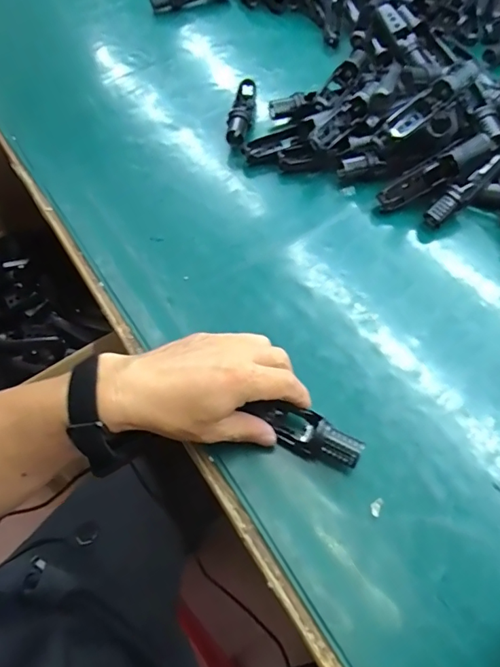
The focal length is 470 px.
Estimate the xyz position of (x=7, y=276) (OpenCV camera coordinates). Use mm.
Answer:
(-399, -94, 767)

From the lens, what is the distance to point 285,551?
350 millimetres

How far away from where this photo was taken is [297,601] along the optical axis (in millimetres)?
338

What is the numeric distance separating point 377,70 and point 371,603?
62.4 centimetres

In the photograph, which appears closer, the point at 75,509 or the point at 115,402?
the point at 115,402

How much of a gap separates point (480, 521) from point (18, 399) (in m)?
0.360

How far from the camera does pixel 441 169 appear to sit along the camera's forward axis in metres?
0.504

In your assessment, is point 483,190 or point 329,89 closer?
point 483,190

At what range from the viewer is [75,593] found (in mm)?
472

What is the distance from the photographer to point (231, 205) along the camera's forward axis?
0.535m

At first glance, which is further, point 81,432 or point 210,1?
point 210,1

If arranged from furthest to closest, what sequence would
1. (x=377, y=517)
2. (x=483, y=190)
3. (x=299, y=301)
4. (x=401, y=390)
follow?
(x=483, y=190), (x=299, y=301), (x=401, y=390), (x=377, y=517)

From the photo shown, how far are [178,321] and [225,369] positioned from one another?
144 mm

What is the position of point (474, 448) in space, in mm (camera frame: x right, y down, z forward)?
(187, 96, 390)

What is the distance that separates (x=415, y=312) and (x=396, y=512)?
0.624 feet

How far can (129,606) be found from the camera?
0.492 meters

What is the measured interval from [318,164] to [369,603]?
0.449 m

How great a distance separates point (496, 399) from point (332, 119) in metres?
0.358

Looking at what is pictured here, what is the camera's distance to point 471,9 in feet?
2.259

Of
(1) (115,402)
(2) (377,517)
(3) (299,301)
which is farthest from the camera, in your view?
(3) (299,301)

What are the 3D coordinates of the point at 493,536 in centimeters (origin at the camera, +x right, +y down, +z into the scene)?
(18.6, 15.5, 35.7)

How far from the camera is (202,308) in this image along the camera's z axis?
0.463 m

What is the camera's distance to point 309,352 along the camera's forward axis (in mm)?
435
